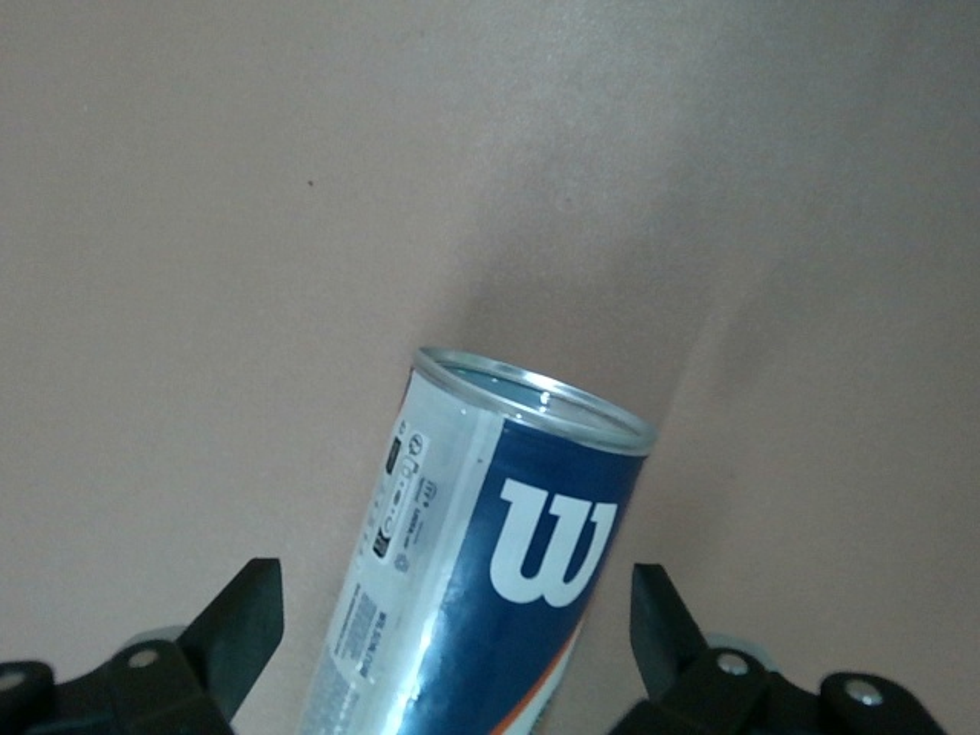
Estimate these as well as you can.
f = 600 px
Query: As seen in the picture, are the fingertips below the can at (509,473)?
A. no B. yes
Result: B
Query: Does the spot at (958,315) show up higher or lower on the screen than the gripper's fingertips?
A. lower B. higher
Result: B
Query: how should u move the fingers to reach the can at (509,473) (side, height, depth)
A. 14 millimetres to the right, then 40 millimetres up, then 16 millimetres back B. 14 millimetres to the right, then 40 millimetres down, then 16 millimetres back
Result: A
